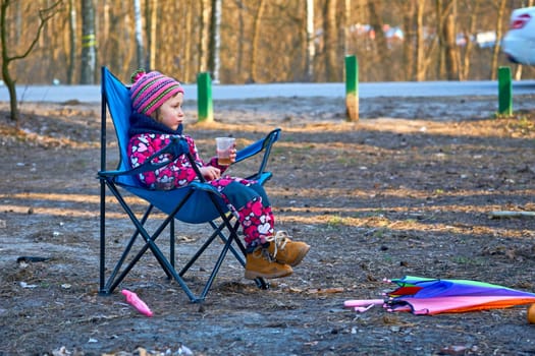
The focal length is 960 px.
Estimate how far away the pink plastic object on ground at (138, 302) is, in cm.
452.0
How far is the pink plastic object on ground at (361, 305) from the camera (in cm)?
445.3
